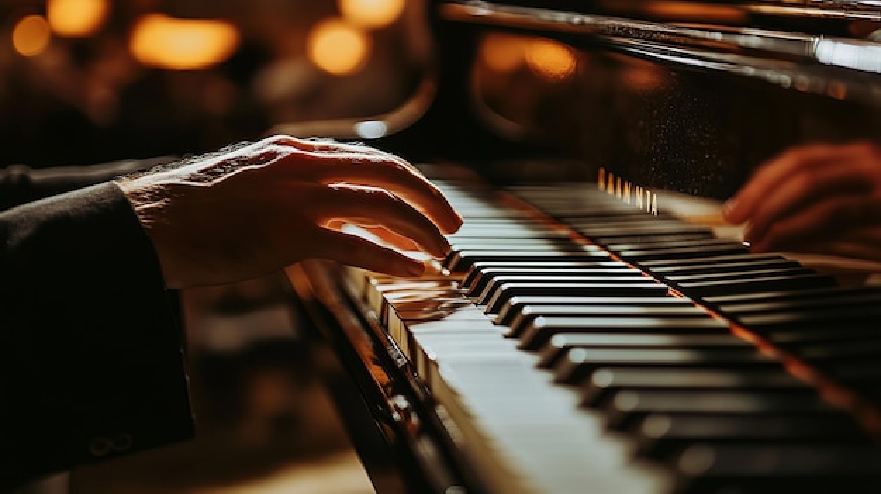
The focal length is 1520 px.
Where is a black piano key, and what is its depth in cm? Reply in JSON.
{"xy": [711, 404], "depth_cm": 55.2}
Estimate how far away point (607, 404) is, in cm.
56.3
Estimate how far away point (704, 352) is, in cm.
60.0
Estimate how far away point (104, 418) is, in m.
0.69
